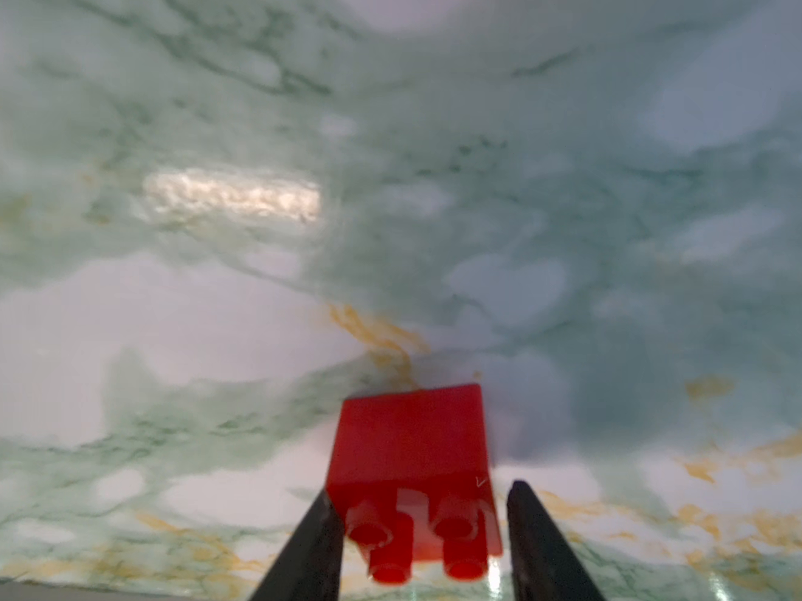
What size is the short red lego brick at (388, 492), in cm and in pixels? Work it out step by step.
True size ≈ 3.0 cm
Opposite edges: (330, 499), (489, 480)
Apparent size = √((489 − 330)² + (499 − 480)²) = 160 px
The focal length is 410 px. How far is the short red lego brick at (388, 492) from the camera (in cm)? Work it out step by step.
Depth = focal length × true size / apparent size = 410 × 3.0 / 160 = 7.7 cm
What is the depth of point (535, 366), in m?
0.085
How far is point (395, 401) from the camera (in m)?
0.088
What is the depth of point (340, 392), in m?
0.091
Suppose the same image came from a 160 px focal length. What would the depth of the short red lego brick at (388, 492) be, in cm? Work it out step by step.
Depth = focal length × true size / apparent size = 160 × 3.0 / 160 = 3.0 cm
